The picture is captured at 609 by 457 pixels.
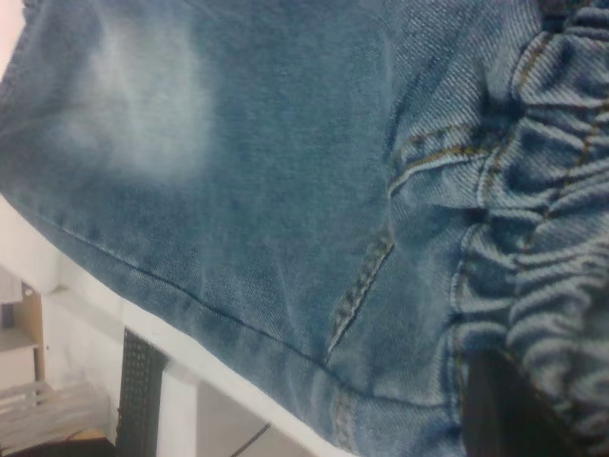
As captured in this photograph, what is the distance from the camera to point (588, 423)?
0.345 ft

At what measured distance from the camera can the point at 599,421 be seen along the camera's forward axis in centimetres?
10.1

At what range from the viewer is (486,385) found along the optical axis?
0.10 metres

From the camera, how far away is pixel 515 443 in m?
0.08

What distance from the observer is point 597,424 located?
0.10 metres

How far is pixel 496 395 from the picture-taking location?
98 mm

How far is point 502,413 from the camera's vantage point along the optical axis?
93 millimetres
